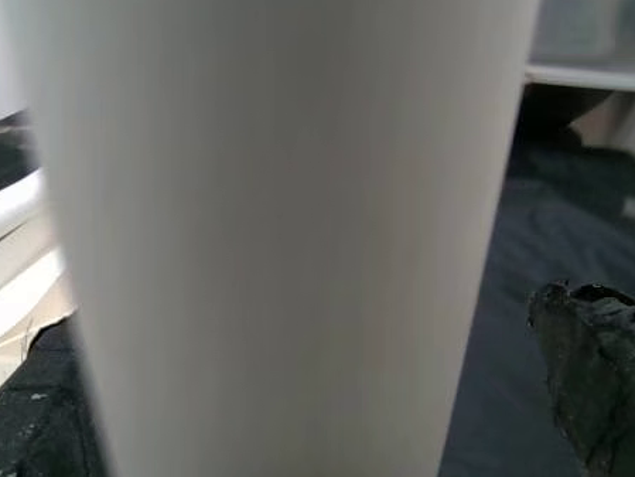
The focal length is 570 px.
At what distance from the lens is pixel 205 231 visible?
42 mm

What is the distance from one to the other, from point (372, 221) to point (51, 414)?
0.045 metres

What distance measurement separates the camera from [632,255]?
0.550 m

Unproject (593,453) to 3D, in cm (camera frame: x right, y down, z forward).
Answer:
(3.8, 3.0, 8.0)

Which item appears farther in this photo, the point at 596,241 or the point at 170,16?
the point at 596,241

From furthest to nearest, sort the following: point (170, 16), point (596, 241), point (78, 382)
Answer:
point (596, 241) → point (78, 382) → point (170, 16)

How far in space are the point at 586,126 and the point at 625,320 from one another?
2.655ft

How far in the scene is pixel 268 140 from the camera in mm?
39

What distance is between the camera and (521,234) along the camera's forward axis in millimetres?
576

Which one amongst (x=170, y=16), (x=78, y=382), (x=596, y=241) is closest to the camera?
(x=170, y=16)

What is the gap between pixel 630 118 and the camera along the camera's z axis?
701 mm

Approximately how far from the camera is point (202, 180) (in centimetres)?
4.0

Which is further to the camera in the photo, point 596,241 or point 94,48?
point 596,241

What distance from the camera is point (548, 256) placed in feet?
1.781

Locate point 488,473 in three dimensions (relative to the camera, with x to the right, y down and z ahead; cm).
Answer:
(9.7, 13.3, 32.8)

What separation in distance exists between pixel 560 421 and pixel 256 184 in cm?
7.3

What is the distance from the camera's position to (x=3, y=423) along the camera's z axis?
0.063m

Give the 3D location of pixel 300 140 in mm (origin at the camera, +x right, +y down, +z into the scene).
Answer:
(-1, -7, 39)

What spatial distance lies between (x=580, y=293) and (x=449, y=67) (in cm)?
6.8

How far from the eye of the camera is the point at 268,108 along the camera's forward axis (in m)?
0.038

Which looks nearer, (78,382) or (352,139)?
(352,139)
